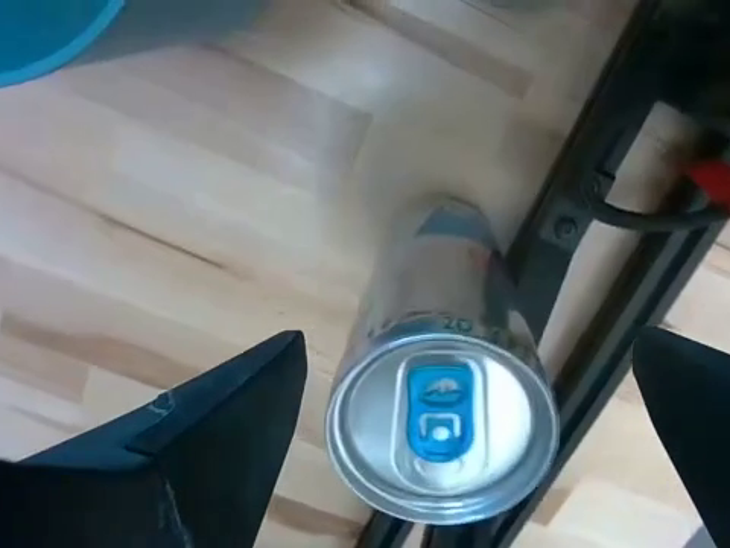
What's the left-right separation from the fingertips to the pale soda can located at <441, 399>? About 0.9 centimeters to the left.
